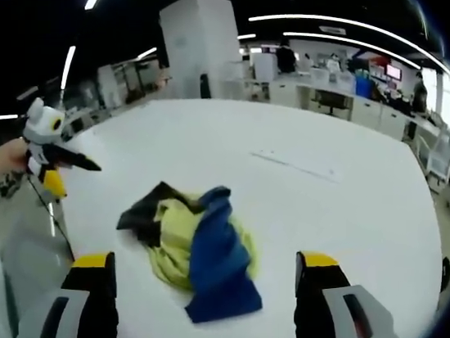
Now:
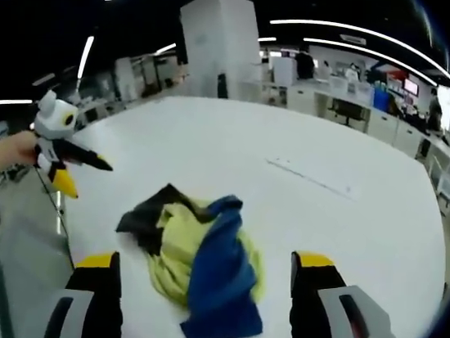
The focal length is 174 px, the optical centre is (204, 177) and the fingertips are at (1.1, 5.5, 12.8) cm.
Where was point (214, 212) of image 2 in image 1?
[205, 203]
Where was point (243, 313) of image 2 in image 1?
[241, 290]
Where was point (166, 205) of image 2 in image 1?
[161, 201]
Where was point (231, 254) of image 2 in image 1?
[224, 237]
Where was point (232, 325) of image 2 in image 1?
[233, 303]
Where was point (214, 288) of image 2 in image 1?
[212, 268]
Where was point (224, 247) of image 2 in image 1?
[217, 232]
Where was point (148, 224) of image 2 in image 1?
[146, 219]
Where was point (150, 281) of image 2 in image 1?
[153, 271]
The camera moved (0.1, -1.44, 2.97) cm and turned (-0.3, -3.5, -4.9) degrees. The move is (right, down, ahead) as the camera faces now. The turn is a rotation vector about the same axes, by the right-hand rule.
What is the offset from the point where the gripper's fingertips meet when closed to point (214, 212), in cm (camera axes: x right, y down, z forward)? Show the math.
In image 1: (205, 203)
Lens distortion: small
With the camera's turn undone = (205, 203) rotated by (0.3, 3.5, 4.9) degrees = (213, 203)
Disparity in y = 203 - 212 = -9 px, too small to triangulate
Depth by eye ≈ 31.3 cm
Right of the camera = (x - centre x) * depth / focal length = (214 - 204) * 31.3 / 174 = 1.8 cm
Down from the camera = (y - centre y) * depth / focal length = (212 - 177) * 31.3 / 174 = 6.3 cm
From the fingertips = (right, down, depth) - fingertips = (1.8, 6.3, 31.3) - (1.1, 5.5, 12.8) = (0.7, 0.8, 18.5) cm
Would closing now pinch that exact spot? no
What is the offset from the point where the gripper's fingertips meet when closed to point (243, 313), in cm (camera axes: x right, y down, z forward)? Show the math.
In image 1: (241, 290)
Lens distortion: too large to triangulate
Depth by eye ≈ 17.6 cm
Right of the camera ≈ 5.2 cm
Down from the camera ≈ 18.1 cm
From the fingertips = (right, down, depth) - fingertips = (5.2, 18.1, 17.6) - (1.1, 5.5, 12.8) = (4.1, 12.6, 4.8) cm
Would closing now pinch that exact spot? no
